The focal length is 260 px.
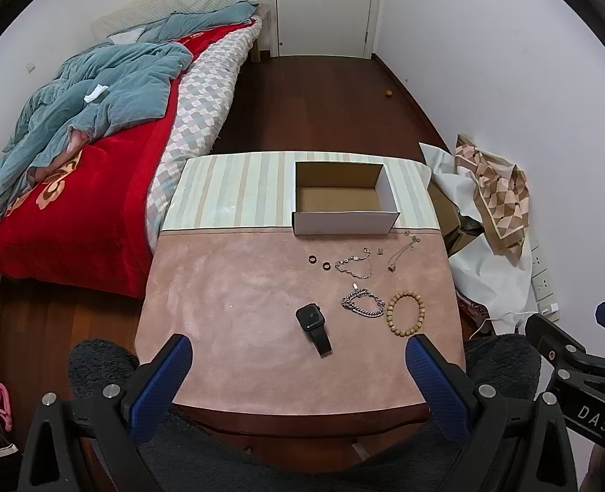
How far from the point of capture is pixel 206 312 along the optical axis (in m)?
0.393

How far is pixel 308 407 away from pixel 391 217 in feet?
1.088

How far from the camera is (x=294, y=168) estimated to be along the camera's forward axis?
453 millimetres

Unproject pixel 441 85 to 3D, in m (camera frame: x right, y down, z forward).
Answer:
(0.769, -0.900, 1.087)

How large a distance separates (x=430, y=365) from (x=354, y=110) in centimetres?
163.7

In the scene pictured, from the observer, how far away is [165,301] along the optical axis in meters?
0.398

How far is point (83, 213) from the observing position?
434 millimetres

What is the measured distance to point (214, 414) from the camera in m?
0.314

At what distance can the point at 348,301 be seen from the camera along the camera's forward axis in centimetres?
40.5

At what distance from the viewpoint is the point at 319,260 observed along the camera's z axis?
1.456 feet

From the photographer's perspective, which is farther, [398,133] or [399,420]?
[398,133]

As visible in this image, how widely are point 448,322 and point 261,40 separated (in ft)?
7.996

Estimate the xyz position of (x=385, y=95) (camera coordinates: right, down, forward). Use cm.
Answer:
(59.1, -107.6, 156.4)

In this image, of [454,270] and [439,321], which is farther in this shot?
[454,270]

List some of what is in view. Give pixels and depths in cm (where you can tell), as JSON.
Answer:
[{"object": "pink mat", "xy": [232, 310], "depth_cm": 39.7}, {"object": "thin silver chain", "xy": [354, 264]}, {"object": "wooden bead bracelet", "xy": [406, 314]}, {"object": "heavy silver bracelet", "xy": [363, 303]}, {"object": "bed", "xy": [84, 163], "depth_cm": 50.8}, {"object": "black watch", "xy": [313, 321], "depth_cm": 34.7}]

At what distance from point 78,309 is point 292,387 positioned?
1056 millimetres

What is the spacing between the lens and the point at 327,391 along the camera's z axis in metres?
0.339
